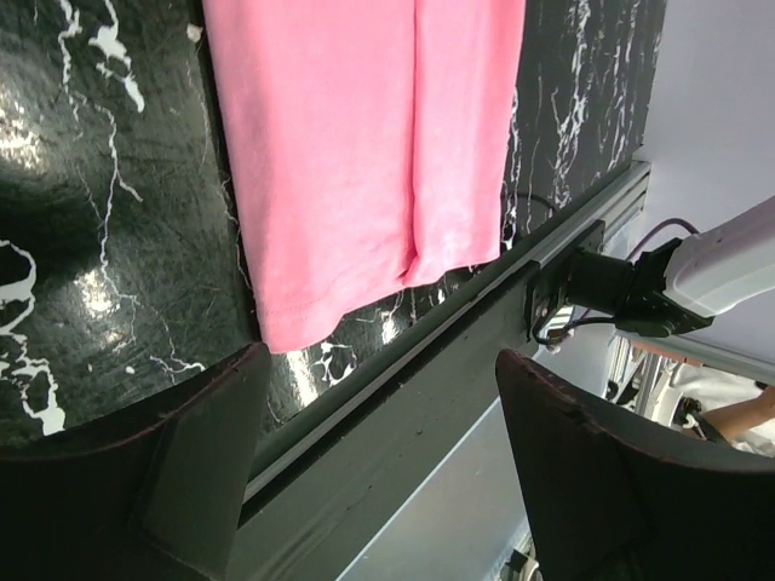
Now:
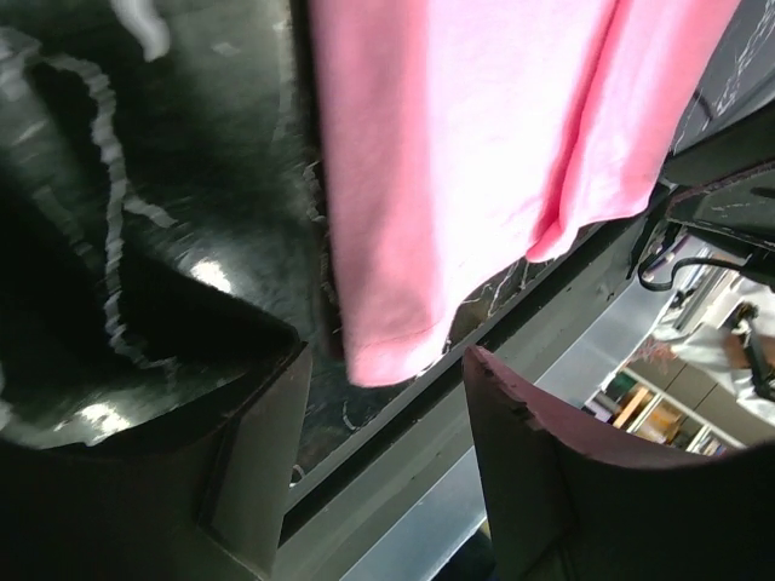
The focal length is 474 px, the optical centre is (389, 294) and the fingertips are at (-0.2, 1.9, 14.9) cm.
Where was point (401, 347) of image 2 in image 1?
[297, 316]
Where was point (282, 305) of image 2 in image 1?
[211, 275]
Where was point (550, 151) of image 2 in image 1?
[397, 203]
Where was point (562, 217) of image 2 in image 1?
[419, 249]
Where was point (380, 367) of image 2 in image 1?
[285, 333]
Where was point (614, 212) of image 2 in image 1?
[472, 259]
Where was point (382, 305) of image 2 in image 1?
[278, 278]
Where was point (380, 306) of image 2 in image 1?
[277, 279]
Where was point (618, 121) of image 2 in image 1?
[452, 191]
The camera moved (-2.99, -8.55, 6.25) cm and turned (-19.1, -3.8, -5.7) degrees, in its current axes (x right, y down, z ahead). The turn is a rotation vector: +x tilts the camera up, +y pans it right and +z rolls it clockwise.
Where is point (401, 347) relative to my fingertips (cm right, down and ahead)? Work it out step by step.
Same point in image 1: (297, 316)
Lens distortion: small
Corrected for the turn = (297, 316) rotated by (19.1, 3.8, 5.7) degrees = (332, 147)
Parallax in y = 147 - 347 = -200 px
Pixels from centre = 147 - 294 = -147 px
Depth = (focal length * move down - pixels from centre * move ahead) / parallax = (474 * (-8.55) - (-147) * 6.25) / (-200) = (-4052.7 - (-918.75)) / (-200) = -3133.95 / (-200) = 15.7 cm
Right of the camera = (x - centre x) * depth / focal length = (401 - 389) * 15.7 / 474 = 0.4 cm
Down from the camera = (y - centre y) * depth / focal length = (347 - 294) * 15.7 / 474 = 1.8 cm
From the fingertips = (right, down, depth) - fingertips = (0.4, 1.8, 15.7) - (-0.2, 1.9, 14.9) = (0.6, -0.1, 0.8) cm
Between the fingers? maybe
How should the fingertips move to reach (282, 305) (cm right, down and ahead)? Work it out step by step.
Same point in image 1: (211, 275)
Lens distortion: small
Corrected for the turn = (211, 275) rotated by (19.1, 3.8, 5.7) degrees = (245, 93)
Parallax in y = 93 - 305 = -212 px
Pixels from centre = 93 - 294 = -201 px
Depth = (focal length * move down - pixels from centre * move ahead) / parallax = (474 * (-8.55) - (-201) * 6.25) / (-212) = (-4052.7 - (-1256.25)) / (-212) = -2796.45 / (-212) = 13.2 cm
Right of the camera = (x - centre x) * depth / focal length = (282 - 389) * 13.2 / 474 = -3.0 cm
Down from the camera = (y - centre y) * depth / focal length = (305 - 294) * 13.2 / 474 = 0.3 cm
From the fingertips = (right, down, depth) - fingertips = (-3.0, 0.3, 13.2) - (-0.2, 1.9, 14.9) = (-2.8, -1.6, -1.7) cm
Between the fingers? no
